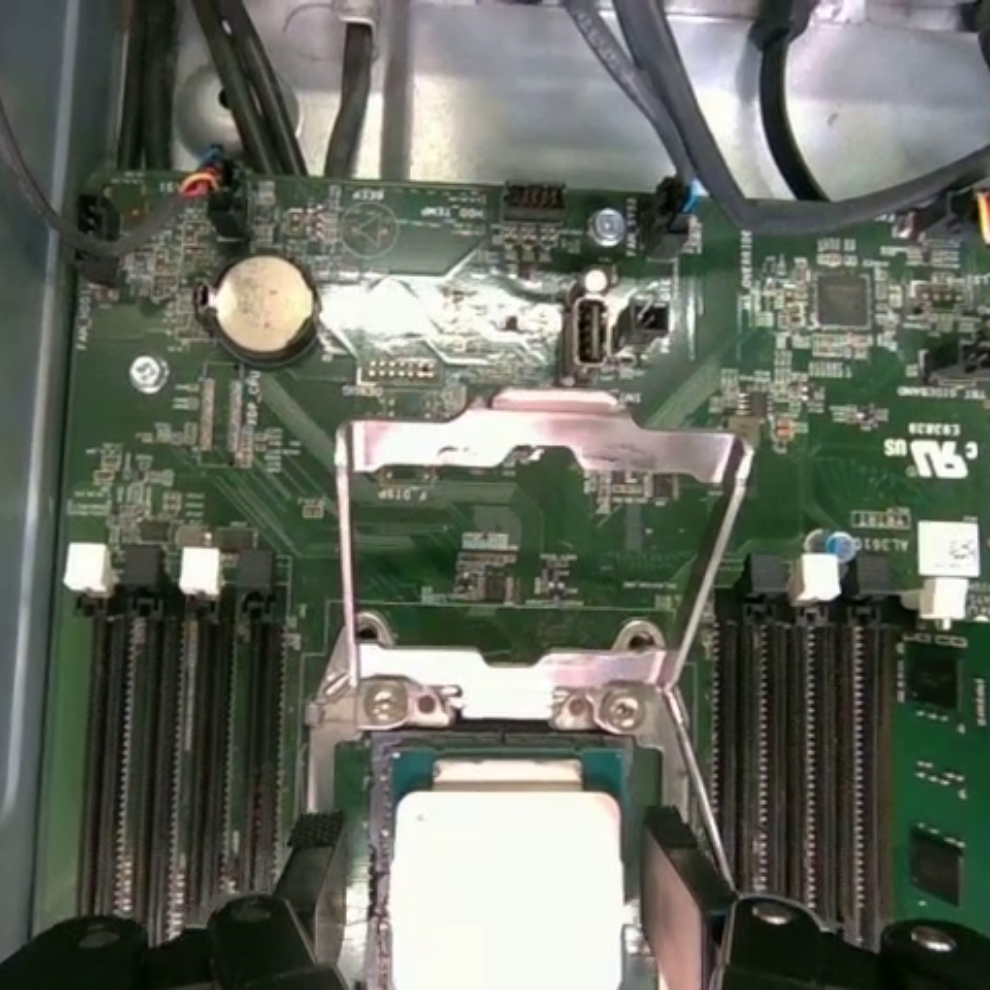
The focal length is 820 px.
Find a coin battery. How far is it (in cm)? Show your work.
Location: (260, 306)
Edge pixels: (231, 265), (297, 357)
Size in pixels = √((297 − 231)² + (357 − 265)²) = 113 px
Physical size ≈ 2.3 cm
Depth = focal length × physical size / size in pixels = 820 × 2.3 / 113 = 16.7 cm
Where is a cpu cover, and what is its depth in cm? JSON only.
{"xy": [409, 444], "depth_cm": 16.6}
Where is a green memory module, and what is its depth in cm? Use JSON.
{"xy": [955, 784], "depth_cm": 14.5}
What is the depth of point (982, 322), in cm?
17.7
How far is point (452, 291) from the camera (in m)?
0.17
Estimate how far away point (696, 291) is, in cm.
17.4
